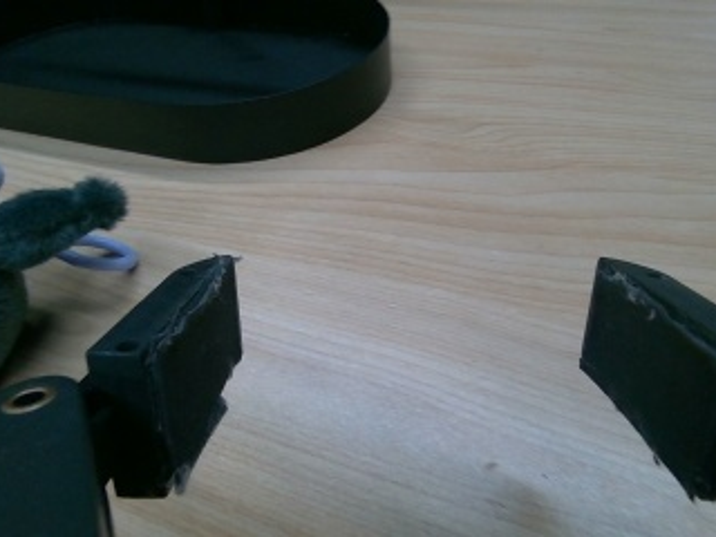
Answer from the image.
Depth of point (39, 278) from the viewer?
7 inches
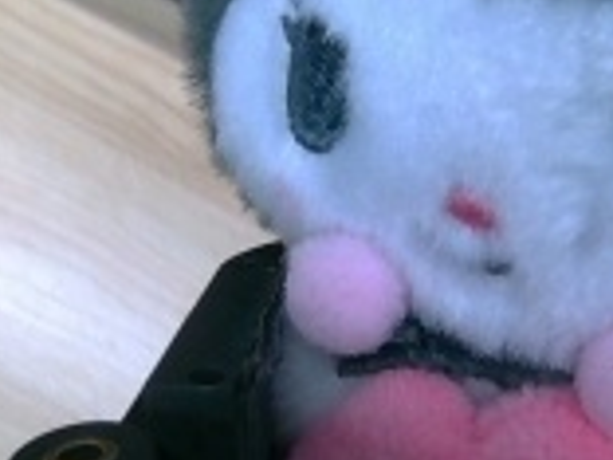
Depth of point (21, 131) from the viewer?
11 inches
